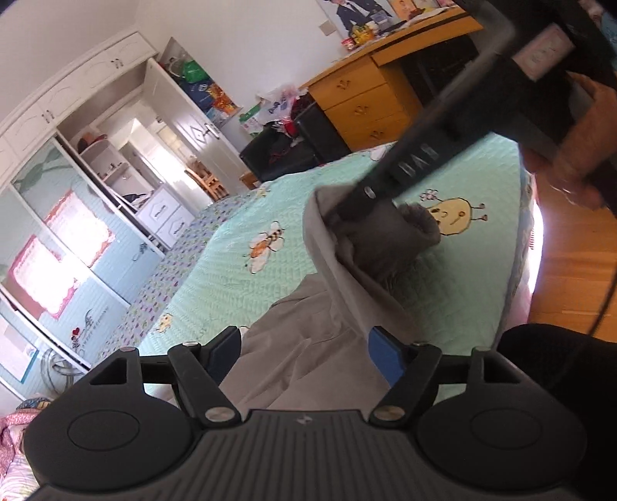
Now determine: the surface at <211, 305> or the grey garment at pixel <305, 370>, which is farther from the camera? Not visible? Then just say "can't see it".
The surface at <211, 305>

